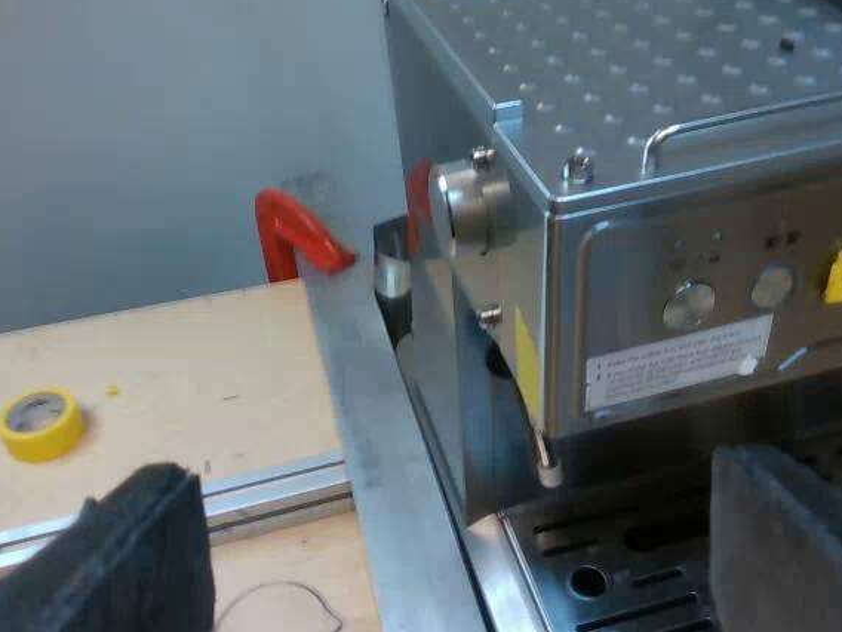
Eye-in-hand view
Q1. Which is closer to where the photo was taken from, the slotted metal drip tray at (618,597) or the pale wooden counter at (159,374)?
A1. The slotted metal drip tray.

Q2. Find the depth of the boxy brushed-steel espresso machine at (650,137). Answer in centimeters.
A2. 26.4cm.

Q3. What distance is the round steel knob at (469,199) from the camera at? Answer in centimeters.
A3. 31.3cm.

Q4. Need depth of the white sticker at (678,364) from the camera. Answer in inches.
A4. 12.0in.

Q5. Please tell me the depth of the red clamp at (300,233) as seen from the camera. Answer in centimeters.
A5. 72.4cm.

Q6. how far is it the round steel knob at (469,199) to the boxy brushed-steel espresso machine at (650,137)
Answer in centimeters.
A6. 7.2cm.

